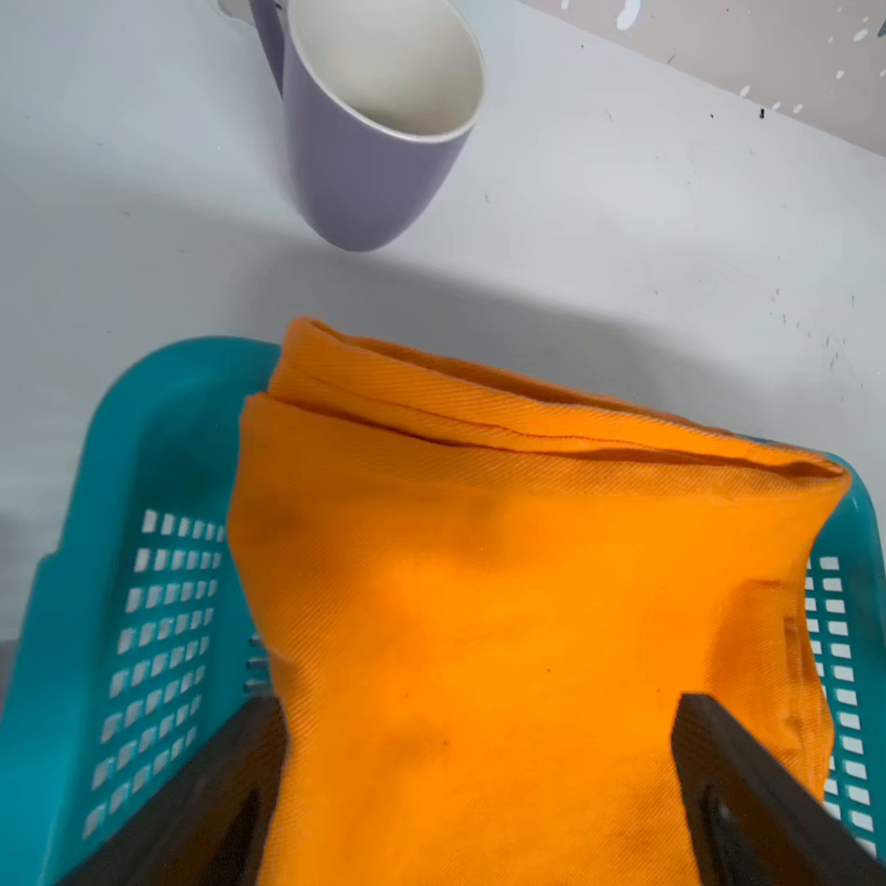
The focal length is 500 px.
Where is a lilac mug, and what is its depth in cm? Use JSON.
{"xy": [379, 66], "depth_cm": 24.4}
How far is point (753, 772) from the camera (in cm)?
7.3
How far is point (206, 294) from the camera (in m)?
0.251
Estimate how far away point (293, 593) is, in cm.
14.3
